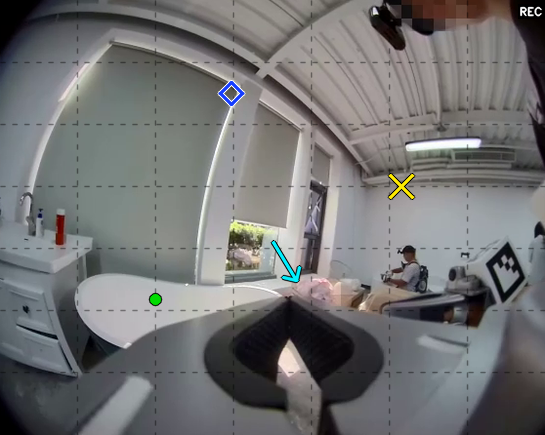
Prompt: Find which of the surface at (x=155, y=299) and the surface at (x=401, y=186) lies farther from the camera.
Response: surface at (x=401, y=186)

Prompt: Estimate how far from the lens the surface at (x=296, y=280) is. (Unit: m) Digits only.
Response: 1.6

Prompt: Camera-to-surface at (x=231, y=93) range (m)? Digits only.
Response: 1.3

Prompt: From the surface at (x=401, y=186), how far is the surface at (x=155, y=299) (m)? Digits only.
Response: 4.0

